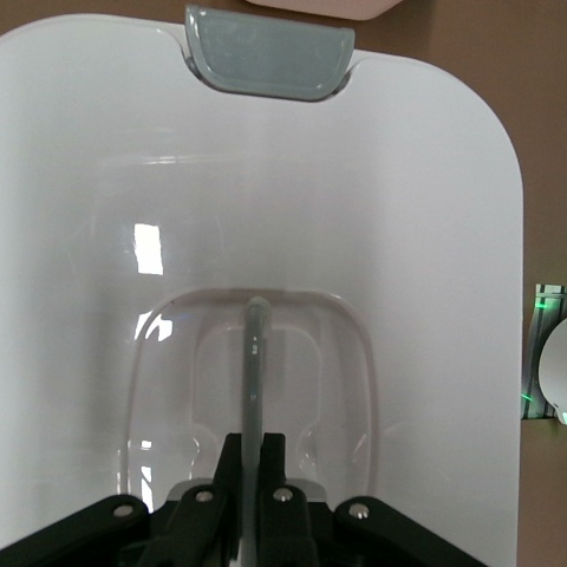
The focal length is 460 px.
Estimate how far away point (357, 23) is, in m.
0.488
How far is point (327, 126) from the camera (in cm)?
18.6
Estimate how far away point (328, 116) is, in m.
0.185
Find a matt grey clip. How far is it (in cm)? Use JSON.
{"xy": [269, 53], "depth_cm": 17.1}
